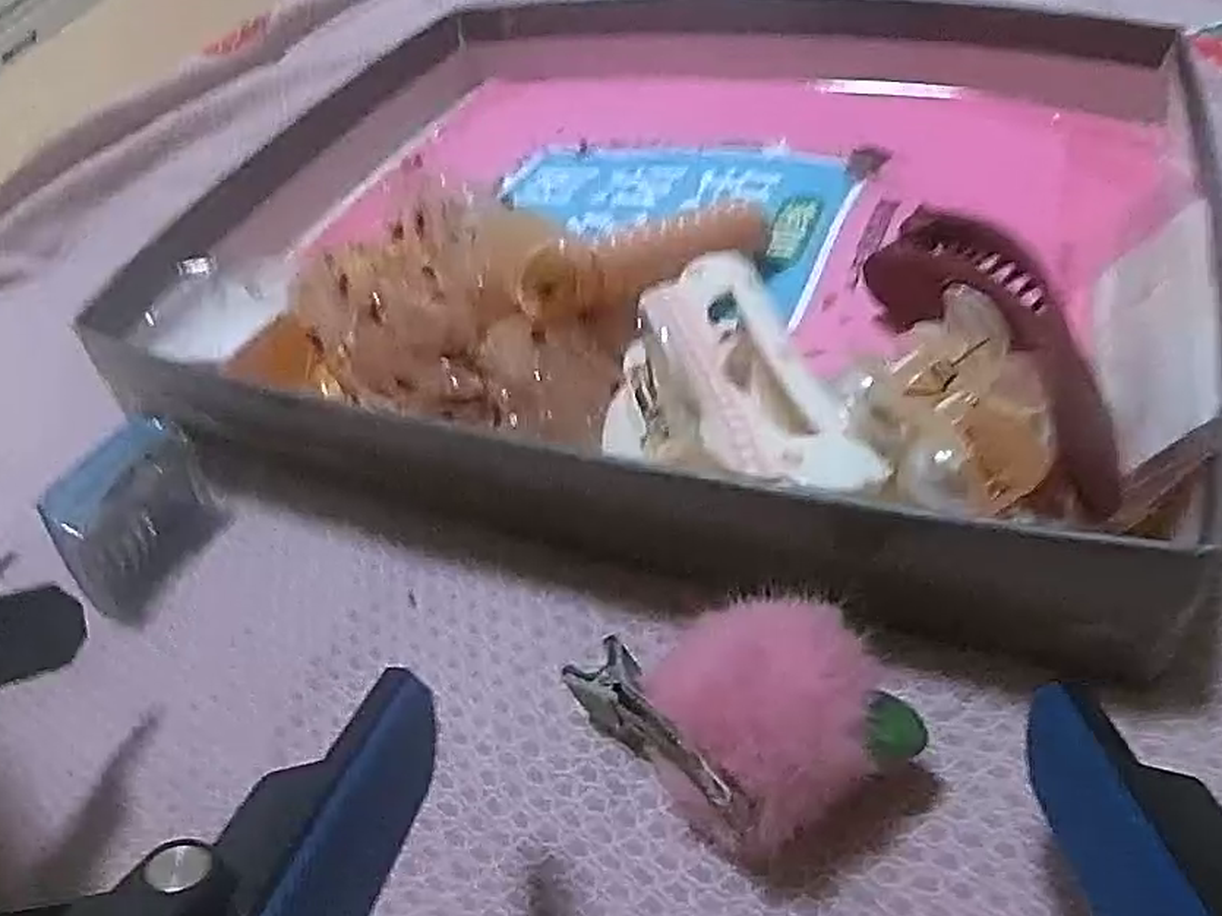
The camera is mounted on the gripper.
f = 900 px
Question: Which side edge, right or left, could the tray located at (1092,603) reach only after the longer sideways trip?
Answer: left

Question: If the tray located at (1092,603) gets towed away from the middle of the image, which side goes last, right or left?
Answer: left

